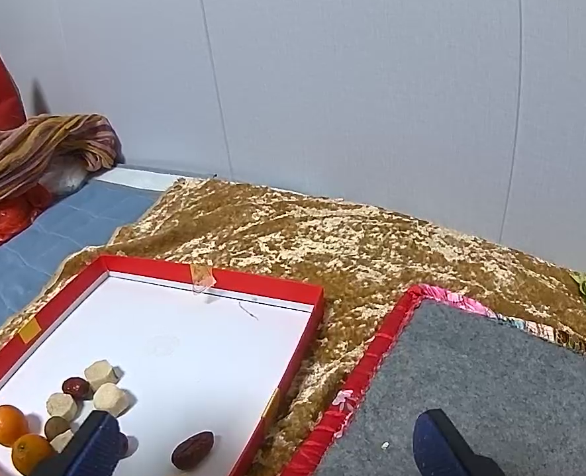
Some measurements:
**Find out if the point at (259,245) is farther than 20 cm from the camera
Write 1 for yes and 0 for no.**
1

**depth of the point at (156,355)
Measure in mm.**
315 mm

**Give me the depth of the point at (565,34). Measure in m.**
0.279 m

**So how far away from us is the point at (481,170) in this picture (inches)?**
15.5 in

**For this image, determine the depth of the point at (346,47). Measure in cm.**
41.1 cm

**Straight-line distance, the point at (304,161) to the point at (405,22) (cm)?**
22.1 cm

